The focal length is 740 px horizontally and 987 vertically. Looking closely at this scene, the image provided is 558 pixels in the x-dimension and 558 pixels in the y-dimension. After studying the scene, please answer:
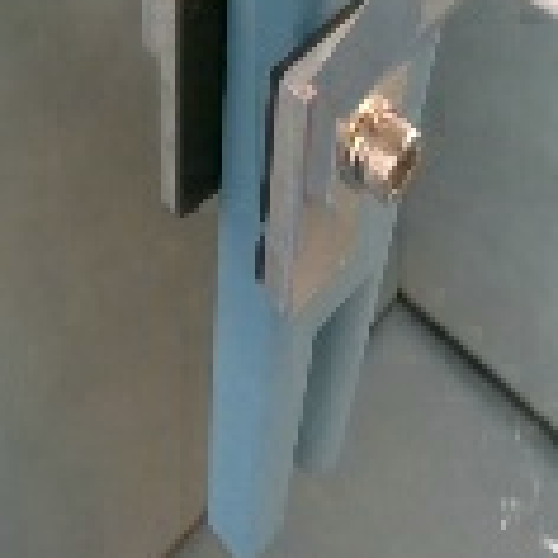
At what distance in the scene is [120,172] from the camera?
344 mm

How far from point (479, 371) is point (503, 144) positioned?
95 mm

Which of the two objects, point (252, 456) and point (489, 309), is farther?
point (489, 309)

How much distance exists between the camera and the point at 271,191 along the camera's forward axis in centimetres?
13.0

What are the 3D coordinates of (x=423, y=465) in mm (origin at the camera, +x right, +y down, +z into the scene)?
(76, 74, 395)

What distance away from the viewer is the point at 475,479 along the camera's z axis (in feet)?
1.289

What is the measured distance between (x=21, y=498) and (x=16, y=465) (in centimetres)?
1.1

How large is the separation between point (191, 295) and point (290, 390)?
18.3 cm

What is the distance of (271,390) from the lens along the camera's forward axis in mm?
181

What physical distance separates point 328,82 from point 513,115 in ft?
1.096

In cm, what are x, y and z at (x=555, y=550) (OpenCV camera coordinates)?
(13.7, 10.2, 37.4)

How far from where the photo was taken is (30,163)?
0.320m

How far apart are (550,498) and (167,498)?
19.7cm

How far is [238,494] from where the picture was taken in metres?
0.211

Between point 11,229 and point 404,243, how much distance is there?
0.231m

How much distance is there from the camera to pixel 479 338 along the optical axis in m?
0.423

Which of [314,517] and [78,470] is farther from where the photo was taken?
[314,517]

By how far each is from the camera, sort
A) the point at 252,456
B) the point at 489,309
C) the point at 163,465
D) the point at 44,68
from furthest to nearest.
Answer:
1. the point at 489,309
2. the point at 163,465
3. the point at 44,68
4. the point at 252,456

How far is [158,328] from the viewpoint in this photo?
353 millimetres

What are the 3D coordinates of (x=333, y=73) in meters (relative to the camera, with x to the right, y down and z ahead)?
(0.008, -0.024, 0.120)

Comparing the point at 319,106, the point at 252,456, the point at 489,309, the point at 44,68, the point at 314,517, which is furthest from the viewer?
the point at 489,309

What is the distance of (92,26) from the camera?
338mm

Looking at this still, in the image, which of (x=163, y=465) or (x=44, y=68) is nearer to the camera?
(x=44, y=68)
